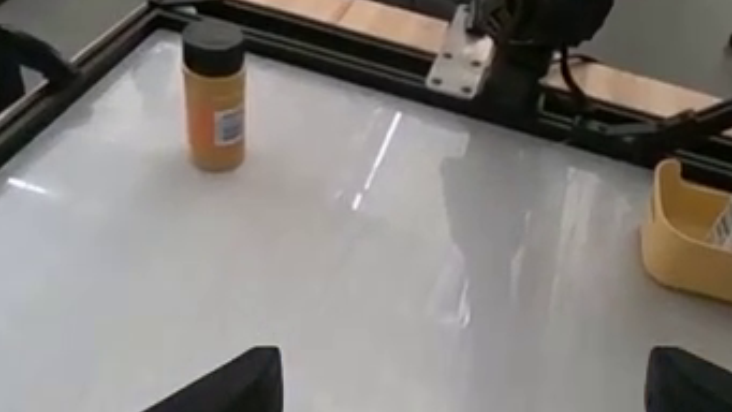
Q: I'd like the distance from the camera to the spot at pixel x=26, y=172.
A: It's about 55.8 cm away.
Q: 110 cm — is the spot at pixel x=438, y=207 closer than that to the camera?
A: Yes.
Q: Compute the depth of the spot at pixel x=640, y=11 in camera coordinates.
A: Depth: 290.5 cm.
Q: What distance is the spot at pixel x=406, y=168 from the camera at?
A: Around 62.2 cm.
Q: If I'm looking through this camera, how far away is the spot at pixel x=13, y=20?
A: About 241.5 cm.
